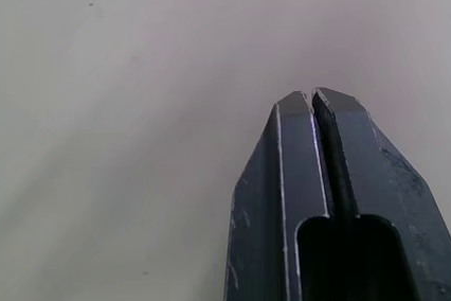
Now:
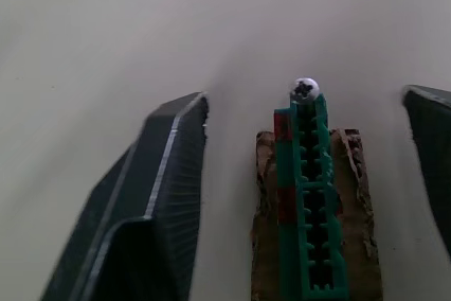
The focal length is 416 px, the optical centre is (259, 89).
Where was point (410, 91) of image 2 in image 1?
moved
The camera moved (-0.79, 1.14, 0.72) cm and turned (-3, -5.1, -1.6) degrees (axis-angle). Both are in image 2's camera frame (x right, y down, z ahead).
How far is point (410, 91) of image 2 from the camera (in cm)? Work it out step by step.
In image 1: it moved, so can't triangulate
Estimated depth ~ 10.2 cm
